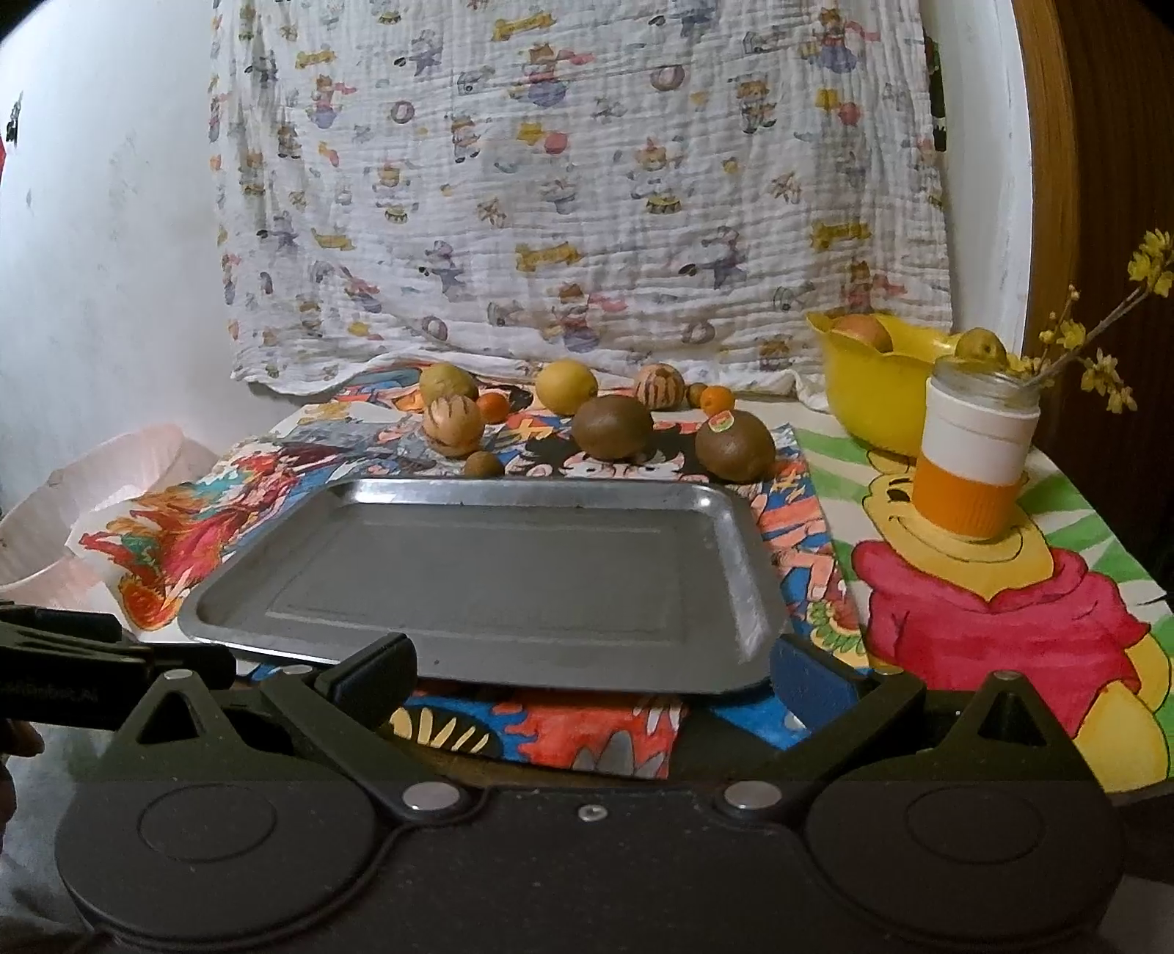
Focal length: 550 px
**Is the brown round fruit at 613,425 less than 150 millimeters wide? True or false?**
True

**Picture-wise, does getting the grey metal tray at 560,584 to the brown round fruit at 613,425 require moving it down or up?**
Up

